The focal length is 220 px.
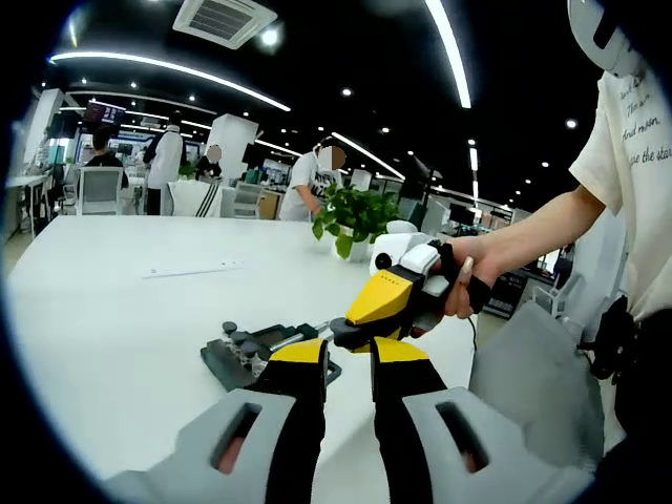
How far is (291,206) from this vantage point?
5.275 feet

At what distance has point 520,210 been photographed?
183.07 inches

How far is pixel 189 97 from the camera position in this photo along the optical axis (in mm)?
3003

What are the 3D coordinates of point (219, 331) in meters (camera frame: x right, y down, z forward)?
(-0.193, 0.134, 0.288)

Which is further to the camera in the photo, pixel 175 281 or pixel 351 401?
pixel 175 281

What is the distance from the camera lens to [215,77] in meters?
2.208

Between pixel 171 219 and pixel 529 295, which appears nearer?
pixel 171 219

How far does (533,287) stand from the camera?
2.185 metres

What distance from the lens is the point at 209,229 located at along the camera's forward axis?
30.72 inches

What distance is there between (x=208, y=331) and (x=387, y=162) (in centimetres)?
552.9

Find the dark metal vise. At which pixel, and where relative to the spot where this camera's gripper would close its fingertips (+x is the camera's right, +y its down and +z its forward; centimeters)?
(232, 363), offset (-12.3, 6.9, 7.7)

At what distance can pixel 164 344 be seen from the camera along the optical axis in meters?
0.208

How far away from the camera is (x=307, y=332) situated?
0.290m

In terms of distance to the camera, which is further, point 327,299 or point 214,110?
point 214,110

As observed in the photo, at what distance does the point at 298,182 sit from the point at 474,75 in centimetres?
245.8

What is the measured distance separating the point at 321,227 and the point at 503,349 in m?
0.674

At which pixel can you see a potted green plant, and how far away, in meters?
(355,217), 0.782 meters

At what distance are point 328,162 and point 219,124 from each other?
13.140ft

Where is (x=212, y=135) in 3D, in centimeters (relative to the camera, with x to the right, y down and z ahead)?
(-295.0, -244.9, 392.9)
